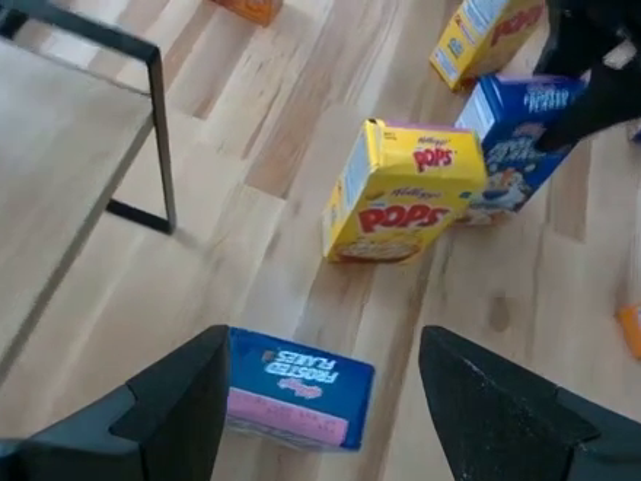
- open gripper how much for the yellow cereal box at (413, 177) (centimetres)? Just the number.
= 8.9
- Could you tell me how far apart the blue box at (300, 386) and the yellow cereal box at (413, 177) really are (centimetres)? Just the number.
= 14.0
- Give the depth of the blue box at (300, 386) relative to the camera. (in centimetres) Just the number.
= 21.2
